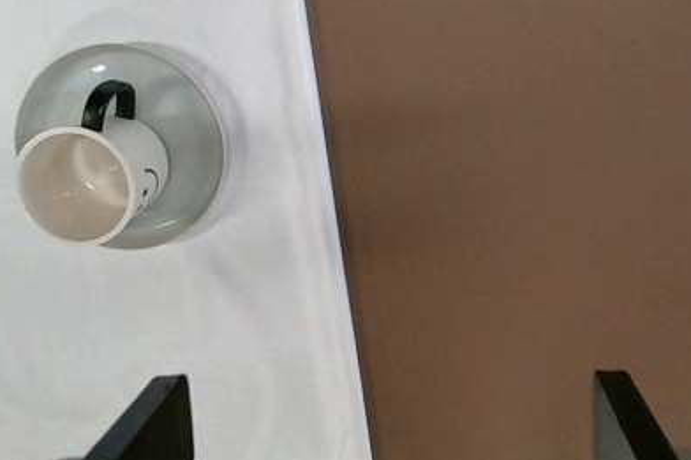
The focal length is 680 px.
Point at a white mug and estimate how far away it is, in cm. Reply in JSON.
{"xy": [90, 177], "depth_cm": 60.1}
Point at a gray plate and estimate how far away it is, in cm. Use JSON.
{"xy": [173, 106], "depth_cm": 59.6}
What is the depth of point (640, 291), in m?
0.630
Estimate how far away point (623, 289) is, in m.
0.630
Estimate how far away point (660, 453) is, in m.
0.114
